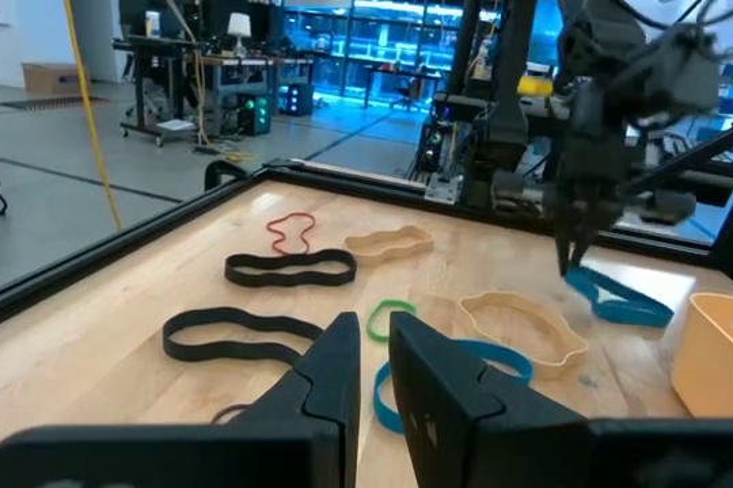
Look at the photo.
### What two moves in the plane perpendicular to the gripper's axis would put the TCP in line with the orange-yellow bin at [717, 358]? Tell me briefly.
Go 27.1 centimetres right and 12.8 centimetres down.

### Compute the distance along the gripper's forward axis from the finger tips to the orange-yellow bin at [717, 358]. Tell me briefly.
Approximately 17.5 centimetres.

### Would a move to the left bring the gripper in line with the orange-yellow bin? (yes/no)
No.

